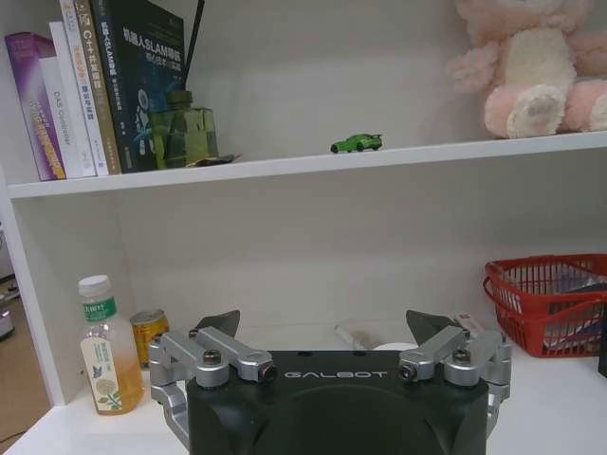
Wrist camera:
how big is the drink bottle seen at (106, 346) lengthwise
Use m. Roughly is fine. ~0.21 m
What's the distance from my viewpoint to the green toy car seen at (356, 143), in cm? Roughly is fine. ~53 cm
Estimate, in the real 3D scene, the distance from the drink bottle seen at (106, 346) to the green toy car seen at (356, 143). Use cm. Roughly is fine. ~46 cm
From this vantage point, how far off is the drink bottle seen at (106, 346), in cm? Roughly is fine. ~53 cm
